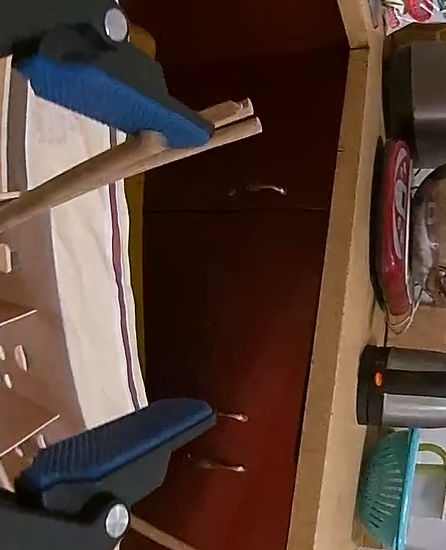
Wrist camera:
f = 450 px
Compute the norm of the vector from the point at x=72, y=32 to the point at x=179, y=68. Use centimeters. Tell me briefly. Approximately 94.5 cm.
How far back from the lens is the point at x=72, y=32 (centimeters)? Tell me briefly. Close to 7.3 cm.
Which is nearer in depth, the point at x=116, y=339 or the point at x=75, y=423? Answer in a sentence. It looks like the point at x=75, y=423 is nearer.
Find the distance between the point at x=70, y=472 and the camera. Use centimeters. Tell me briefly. 7.5 cm or so.
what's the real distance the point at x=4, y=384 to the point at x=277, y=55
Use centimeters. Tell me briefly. ~79.9 cm
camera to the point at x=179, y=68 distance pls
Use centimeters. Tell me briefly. Depth: 92.3 cm.
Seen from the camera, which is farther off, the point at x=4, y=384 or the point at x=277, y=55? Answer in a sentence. The point at x=277, y=55 is the farther one.
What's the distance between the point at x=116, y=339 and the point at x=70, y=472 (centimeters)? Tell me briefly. Best guess: 43.0 cm.
